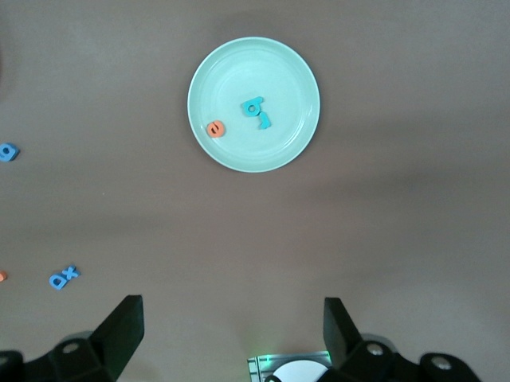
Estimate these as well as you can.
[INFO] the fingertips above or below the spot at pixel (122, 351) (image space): above
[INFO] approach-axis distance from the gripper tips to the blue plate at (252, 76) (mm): 327
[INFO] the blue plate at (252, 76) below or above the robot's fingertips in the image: above
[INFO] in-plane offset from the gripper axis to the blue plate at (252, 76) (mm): right 7, then up 199
